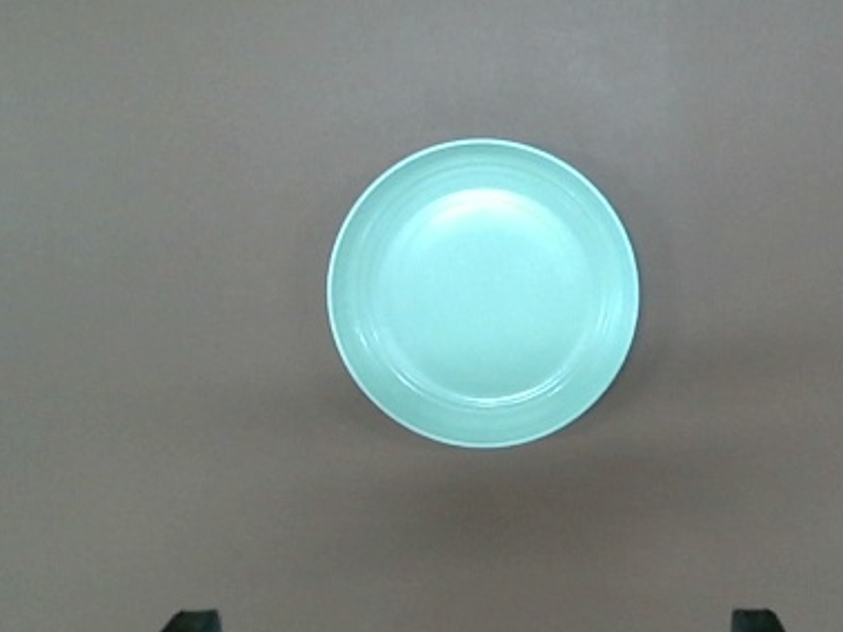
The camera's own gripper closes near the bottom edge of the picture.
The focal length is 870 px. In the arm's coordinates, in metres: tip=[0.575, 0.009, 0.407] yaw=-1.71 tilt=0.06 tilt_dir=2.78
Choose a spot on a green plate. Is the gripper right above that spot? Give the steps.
Green plate: at (486, 288)
Going straight down, the gripper lands at: (527, 305)
Offset right in the image ≈ -0.027 m
Offset up in the image ≈ 0.011 m
Image right, in the arm's axes = (cos(yaw), sin(yaw)) = (cos(-1.71), sin(-1.71)) = (-0.139, -0.990)
Image up, in the arm's axes = (-sin(yaw), cos(yaw)) = (0.990, -0.139)
Move = offset right × image right + offset up × image up = -0.027 × (-0.139, -0.990) + 0.011 × (0.990, -0.139) = (0.015, 0.025) m
New position = tip + move = (0.575, 0.009) + (0.015, 0.025) = (0.590, 0.034) m
Length of the move = √(0.015² + 0.025²) = 0.029 m
Lined up (within 0.02 m)? 0.029 ≥ 0.02, so no
